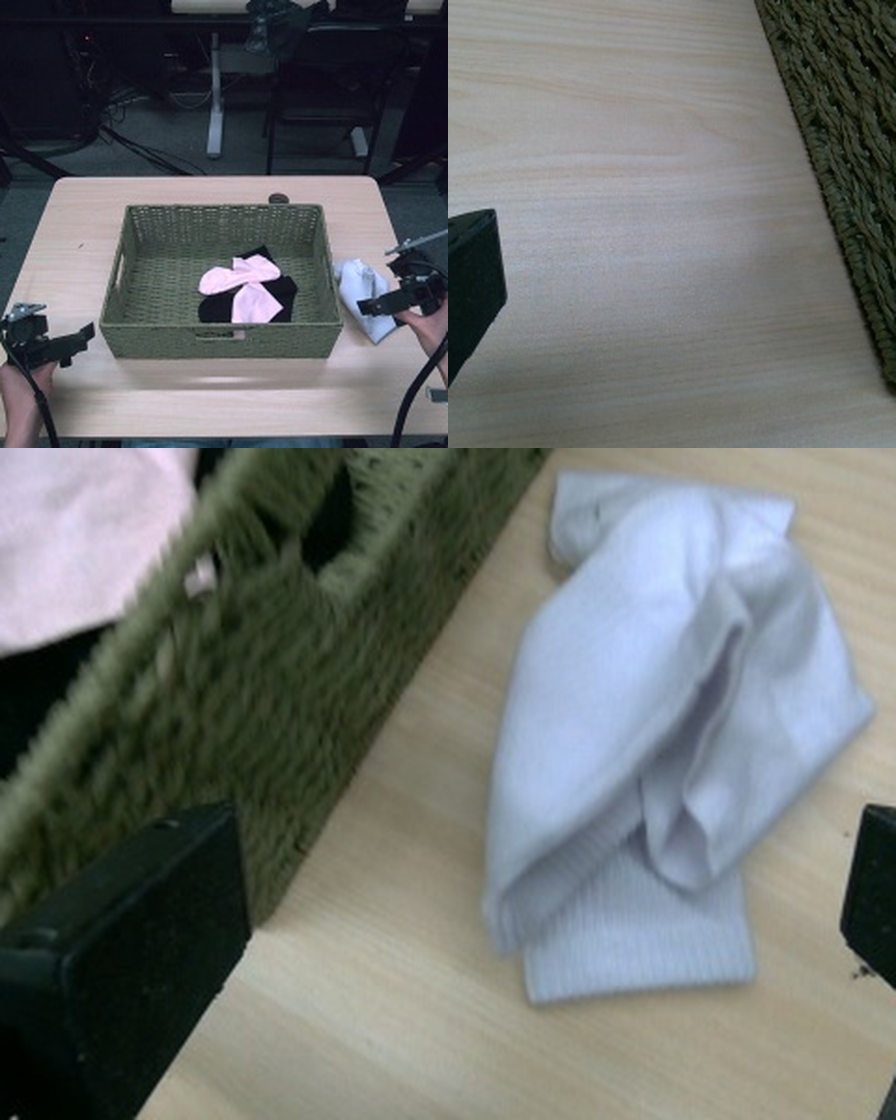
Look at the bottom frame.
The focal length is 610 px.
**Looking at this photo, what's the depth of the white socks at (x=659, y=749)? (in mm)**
168mm

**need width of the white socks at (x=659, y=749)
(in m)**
0.096m

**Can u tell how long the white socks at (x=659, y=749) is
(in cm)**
15.8cm

